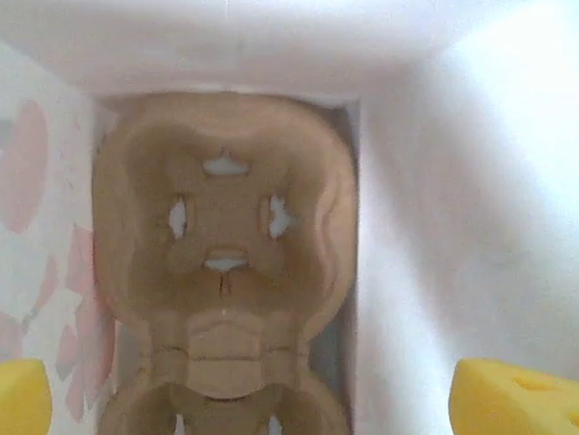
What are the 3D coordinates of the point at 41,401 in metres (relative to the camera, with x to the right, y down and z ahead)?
(-0.045, 0.033, 0.089)

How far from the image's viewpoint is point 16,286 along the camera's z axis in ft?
0.44

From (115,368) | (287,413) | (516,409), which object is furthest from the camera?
(287,413)

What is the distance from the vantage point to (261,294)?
0.755 feet

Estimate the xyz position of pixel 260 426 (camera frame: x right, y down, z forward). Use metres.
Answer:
(-0.015, 0.104, 0.260)

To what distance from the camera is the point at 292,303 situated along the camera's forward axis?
0.22 metres

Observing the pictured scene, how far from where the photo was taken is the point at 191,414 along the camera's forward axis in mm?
258

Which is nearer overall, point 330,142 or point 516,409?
point 516,409

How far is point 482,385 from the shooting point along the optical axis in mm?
86

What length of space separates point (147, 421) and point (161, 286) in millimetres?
61

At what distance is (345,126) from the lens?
205 mm

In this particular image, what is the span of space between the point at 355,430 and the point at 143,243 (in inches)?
4.58

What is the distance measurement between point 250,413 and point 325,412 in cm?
5.7

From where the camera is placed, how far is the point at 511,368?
0.289 ft

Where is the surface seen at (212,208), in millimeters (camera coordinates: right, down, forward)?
(-38, -4, 249)

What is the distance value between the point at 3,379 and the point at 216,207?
6.85 inches

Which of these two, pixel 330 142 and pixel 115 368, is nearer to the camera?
pixel 330 142

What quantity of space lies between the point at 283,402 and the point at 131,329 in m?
0.08

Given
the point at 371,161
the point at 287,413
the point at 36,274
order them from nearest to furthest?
1. the point at 36,274
2. the point at 371,161
3. the point at 287,413

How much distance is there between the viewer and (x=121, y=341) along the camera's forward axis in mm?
214

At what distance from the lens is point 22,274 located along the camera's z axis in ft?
0.46

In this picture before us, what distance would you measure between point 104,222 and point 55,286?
4.7cm

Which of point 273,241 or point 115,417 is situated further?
point 273,241
